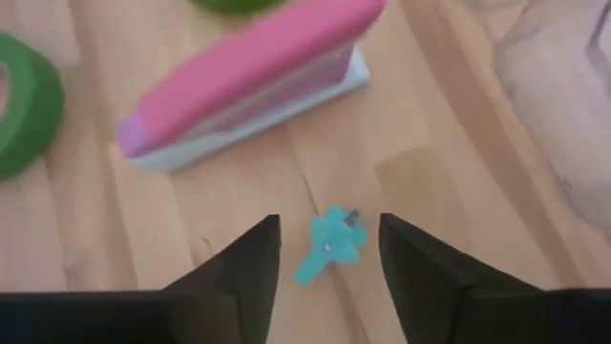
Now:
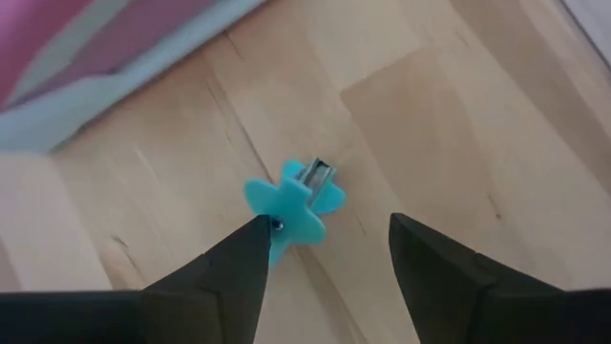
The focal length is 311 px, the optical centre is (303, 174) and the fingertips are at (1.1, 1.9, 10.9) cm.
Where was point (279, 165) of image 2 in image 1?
[327, 209]
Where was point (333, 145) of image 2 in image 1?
[366, 201]
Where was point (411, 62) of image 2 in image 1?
[423, 152]
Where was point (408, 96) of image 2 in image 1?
[419, 175]
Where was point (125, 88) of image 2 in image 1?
[236, 139]
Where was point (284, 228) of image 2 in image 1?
[332, 252]
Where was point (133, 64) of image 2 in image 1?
[243, 126]
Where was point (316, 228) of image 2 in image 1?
[352, 254]
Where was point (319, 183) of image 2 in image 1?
[354, 225]
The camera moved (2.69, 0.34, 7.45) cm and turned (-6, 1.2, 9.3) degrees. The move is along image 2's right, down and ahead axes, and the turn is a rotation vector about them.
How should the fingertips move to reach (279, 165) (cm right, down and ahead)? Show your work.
Same point in image 1: (327, 209)
Lens distortion: small
With the camera's turn undone = (327, 209) rotated by (6, -1.2, -9.3) degrees = (323, 173)
Shift in x = 323 - 279 = 44 px
Pixels from centre = 323 - 303 = 20 px
Depth = (focal length * move right - pixels from centre * move ahead) / shift = (311 * 2.69 - 20 * 7.45) / 44 = (836.59 - 149) / 44 = 687.59 / 44 = 15.6 cm
Right of the camera = (x - centre x) * depth / focal length = (279 - 303) * 15.6 / 311 = -1.2 cm
Down from the camera = (y - centre y) * depth / focal length = (165 - 174) * 15.6 / 311 = -0.5 cm
Offset = (right, down, depth) - fingertips = (-1.2, -0.5, 15.6) - (1.1, 1.9, 10.9) = (-2.3, -2.4, 4.7) cm
If I closed now, would that point be between the fingertips? no
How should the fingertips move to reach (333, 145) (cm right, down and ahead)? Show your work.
Same point in image 1: (366, 201)
Lens distortion: small
With the camera's turn undone = (366, 201) rotated by (6, -1.2, -9.3) degrees = (360, 159)
Shift in x = 360 - 333 = 27 px
Pixels from centre = 360 - 303 = 57 px
Depth = (focal length * move right - pixels from centre * move ahead) / shift = (311 * 2.69 - 57 * 7.45) / 27 = (836.59 - 424.65) / 27 = 411.94 / 27 = 15.3 cm
Right of the camera = (x - centre x) * depth / focal length = (333 - 303) * 15.3 / 311 = 1.5 cm
Down from the camera = (y - centre y) * depth / focal length = (145 - 174) * 15.3 / 311 = -1.4 cm
Offset = (right, down, depth) - fingertips = (1.5, -1.4, 15.3) - (1.1, 1.9, 10.9) = (0.4, -3.3, 4.4) cm
If I closed now, would that point be between the fingertips? no
